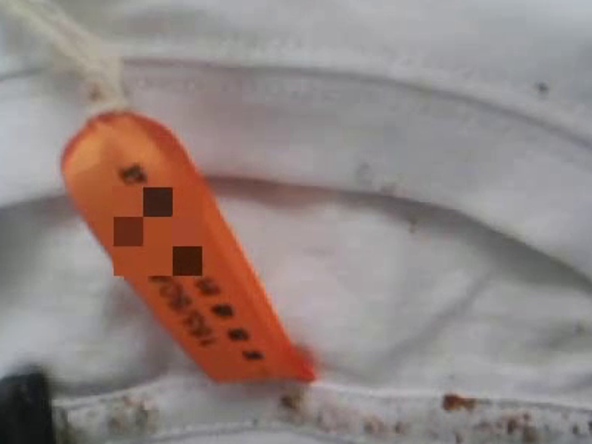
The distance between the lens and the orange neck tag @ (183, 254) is 0.105 m.
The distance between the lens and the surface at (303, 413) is 0.125 m.
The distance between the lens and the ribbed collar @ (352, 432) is 0.125 m.
